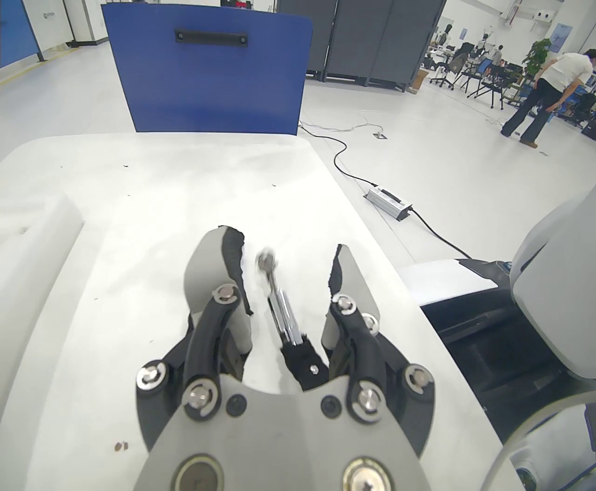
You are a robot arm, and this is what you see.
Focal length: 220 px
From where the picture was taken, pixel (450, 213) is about 1.5 m away.
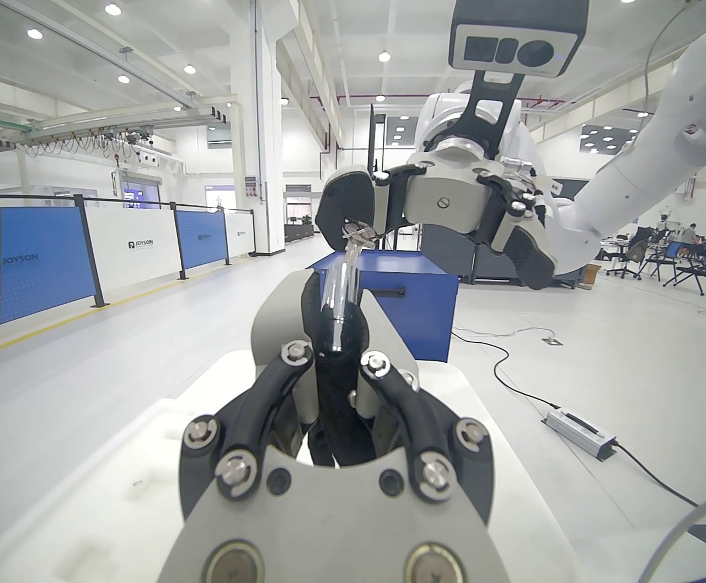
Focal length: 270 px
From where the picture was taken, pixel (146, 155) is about 6.4 m away.
